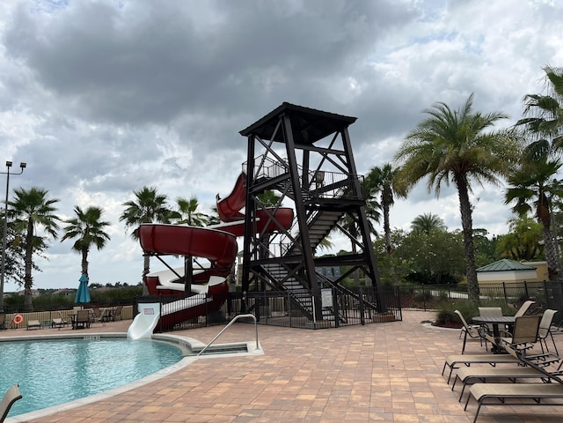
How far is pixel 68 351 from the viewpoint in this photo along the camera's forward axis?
15133 millimetres

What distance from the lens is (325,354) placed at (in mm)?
9938

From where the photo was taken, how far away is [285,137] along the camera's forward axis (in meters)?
19.5

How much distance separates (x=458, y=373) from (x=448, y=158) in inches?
539

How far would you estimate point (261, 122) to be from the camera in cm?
2144

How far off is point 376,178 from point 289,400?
32464 mm

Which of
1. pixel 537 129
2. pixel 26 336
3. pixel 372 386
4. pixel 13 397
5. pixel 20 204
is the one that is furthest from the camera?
pixel 20 204

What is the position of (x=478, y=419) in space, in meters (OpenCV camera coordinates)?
(2.38, 2.51, 4.98)

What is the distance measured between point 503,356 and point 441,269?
120 feet

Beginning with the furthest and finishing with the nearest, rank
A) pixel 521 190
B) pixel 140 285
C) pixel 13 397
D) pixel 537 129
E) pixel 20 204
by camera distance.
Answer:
pixel 140 285 > pixel 20 204 > pixel 521 190 > pixel 537 129 > pixel 13 397

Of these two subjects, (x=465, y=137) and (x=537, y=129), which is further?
(x=465, y=137)

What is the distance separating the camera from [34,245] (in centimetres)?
3020

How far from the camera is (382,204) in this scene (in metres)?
36.8

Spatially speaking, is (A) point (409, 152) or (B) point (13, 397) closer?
(B) point (13, 397)

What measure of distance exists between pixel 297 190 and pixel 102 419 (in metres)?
13.7

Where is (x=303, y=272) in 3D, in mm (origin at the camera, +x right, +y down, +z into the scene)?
(1337, 3792, 25672)

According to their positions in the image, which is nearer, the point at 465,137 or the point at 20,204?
the point at 465,137

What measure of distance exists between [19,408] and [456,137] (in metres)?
18.8

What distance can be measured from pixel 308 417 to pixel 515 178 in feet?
70.0

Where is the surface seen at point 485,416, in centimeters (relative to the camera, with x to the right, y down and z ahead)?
(251, 252, 510)

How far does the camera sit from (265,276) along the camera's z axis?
72.6 ft

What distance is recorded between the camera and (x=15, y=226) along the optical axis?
98.5 ft

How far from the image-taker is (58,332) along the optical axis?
789 inches
